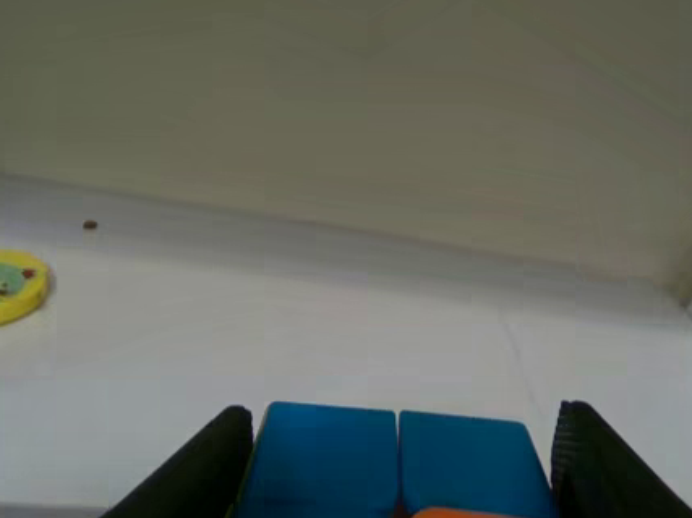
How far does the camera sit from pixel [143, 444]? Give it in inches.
8.5 in
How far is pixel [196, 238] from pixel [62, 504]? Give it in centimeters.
17.3 cm
